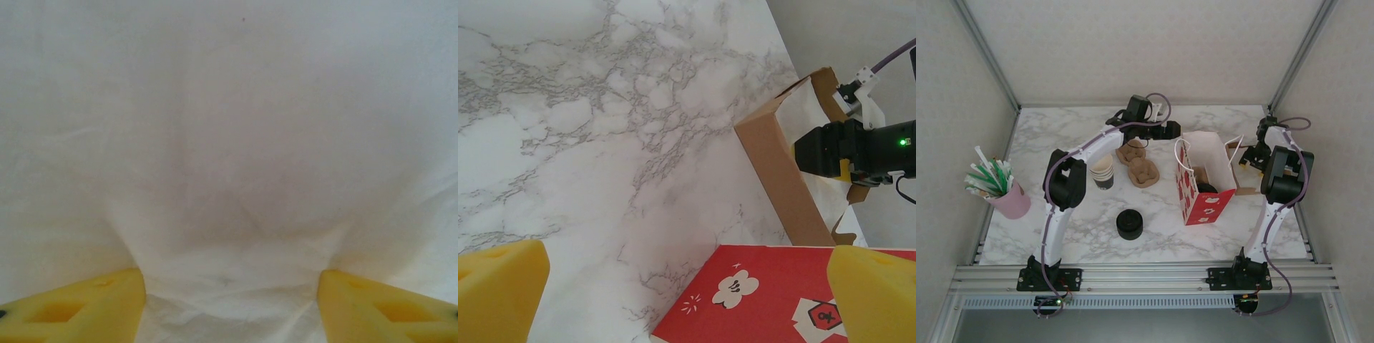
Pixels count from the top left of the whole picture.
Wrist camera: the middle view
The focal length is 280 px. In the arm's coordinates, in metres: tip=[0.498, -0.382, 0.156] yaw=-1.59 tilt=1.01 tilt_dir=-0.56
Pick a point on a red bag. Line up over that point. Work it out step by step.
Red bag: at (780, 300)
Where the gripper would land: (566, 255)
Gap right in the picture ≈ 0.109 m
Gap up in the picture ≈ -0.027 m
Picture right, in the arm's axes = (cos(yaw), sin(yaw)) = (cos(-1.59), sin(-1.59)) = (-0.019, -1.000)
Picture up, in the arm's axes = (-sin(yaw), cos(yaw)) = (1.000, -0.019)
Move = gap right · picture right + gap up · picture up = 0.109 · (-0.019, -1.000) + (-0.027) · (1.000, -0.019) = (-0.029, -0.108) m
Target = tip + move = (0.498, -0.382) + (-0.029, -0.108) = (0.469, -0.490) m
Length of the move = √((-0.029)² + (-0.108)²) = 0.112 m
Lined up before moving (within 0.02 m)? 0.112 ≥ 0.02, so no
